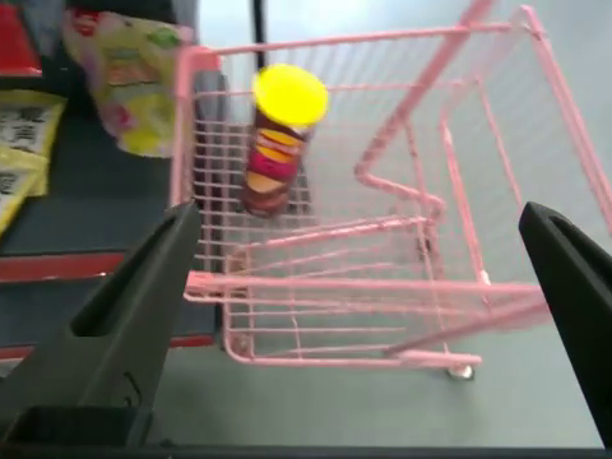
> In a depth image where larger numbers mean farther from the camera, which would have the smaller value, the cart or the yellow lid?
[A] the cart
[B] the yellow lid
B
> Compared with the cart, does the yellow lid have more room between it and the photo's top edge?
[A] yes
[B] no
B
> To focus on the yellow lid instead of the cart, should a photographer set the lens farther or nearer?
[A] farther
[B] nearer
B
